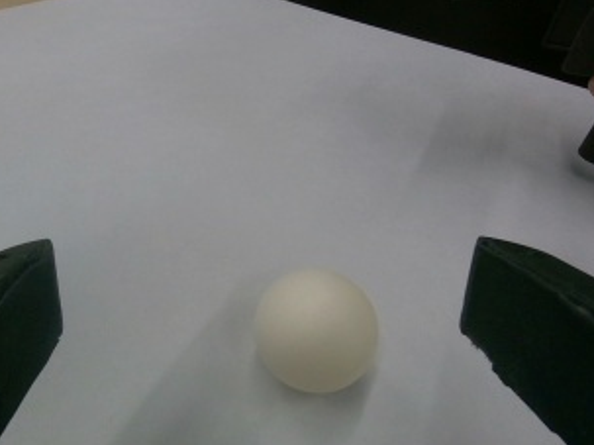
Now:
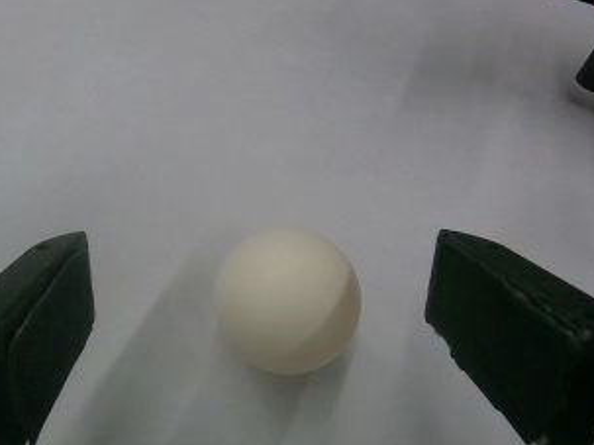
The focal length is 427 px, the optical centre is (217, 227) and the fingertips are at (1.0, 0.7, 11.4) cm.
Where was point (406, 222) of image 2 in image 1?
[426, 271]
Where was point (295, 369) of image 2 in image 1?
[323, 385]
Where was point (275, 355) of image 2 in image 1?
[307, 372]
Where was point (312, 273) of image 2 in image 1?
[339, 303]
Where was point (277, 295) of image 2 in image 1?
[309, 319]
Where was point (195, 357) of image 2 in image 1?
[234, 378]
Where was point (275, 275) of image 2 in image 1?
[308, 304]
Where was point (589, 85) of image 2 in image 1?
[590, 158]
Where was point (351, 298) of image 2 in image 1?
[372, 328]
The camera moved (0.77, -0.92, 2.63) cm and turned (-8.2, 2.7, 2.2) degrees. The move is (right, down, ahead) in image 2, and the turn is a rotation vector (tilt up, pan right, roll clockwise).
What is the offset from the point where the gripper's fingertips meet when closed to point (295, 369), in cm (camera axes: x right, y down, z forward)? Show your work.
Same point in image 1: (323, 385)
Lens distortion: small
Corrected for the turn = (323, 385) rotated by (8.2, -2.7, -2.2) degrees = (303, 314)
Parallax in y = 314 - 369 = -55 px
Pixels from centre = 314 - 227 = 87 px
Depth = (focal length * move down - pixels from centre * move ahead) / parallax = (427 * (-0.92) - 87 * 2.63) / (-55) = (-392.84 - 228.81) / (-55) = -621.65 / (-55) = 11.3 cm
Right of the camera = (x - centre x) * depth / focal length = (295 - 217) * 11.3 / 427 = 2.1 cm
Down from the camera = (y - centre y) * depth / focal length = (369 - 227) * 11.3 / 427 = 3.8 cm
From the fingertips = (right, down, depth) - fingertips = (2.1, 3.8, 11.3) - (1.0, 0.7, 11.4) = (1.1, 3.1, -0.1) cm
Would closing now pinch that exact spot? no
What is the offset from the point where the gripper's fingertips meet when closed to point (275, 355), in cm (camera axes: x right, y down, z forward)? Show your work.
Same point in image 1: (307, 372)
Lens distortion: small
Corrected for the turn = (307, 372) rotated by (8.2, -2.7, -2.2) degrees = (287, 303)
Parallax in y = 303 - 355 = -52 px
Pixels from centre = 303 - 227 = 76 px
Depth = (focal length * move down - pixels from centre * move ahead) / parallax = (427 * (-0.92) - 76 * 2.63) / (-52) = (-392.84 - 199.88) / (-52) = -592.72 / (-52) = 11.4 cm
Right of the camera = (x - centre x) * depth / focal length = (275 - 217) * 11.4 / 427 = 1.5 cm
Down from the camera = (y - centre y) * depth / focal length = (355 - 227) * 11.4 / 427 = 3.4 cm
From the fingertips = (right, down, depth) - fingertips = (1.5, 3.4, 11.4) - (1.0, 0.7, 11.4) = (0.5, 2.7, 0.0) cm
Would closing now pinch that exact spot? no
